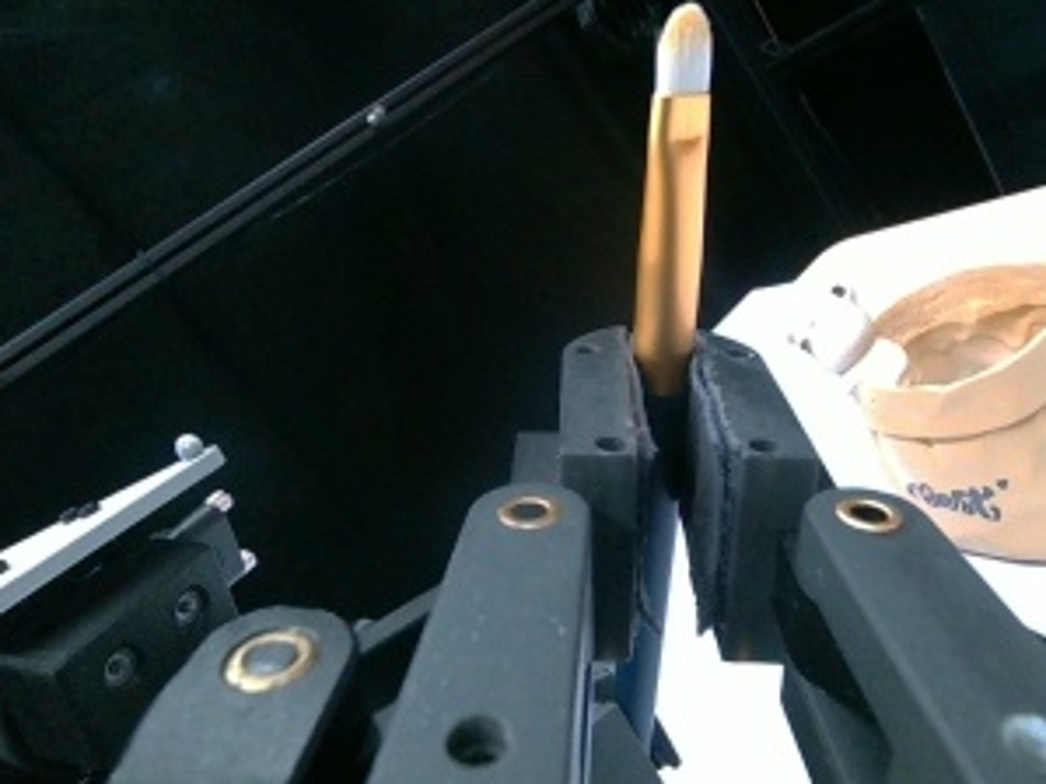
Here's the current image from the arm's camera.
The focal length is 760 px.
**how big is the brush at pixel (x=669, y=246) lengthwise**
4.7cm

**How far from the camera would you say the brush at pixel (x=669, y=246) is?**
9.4cm

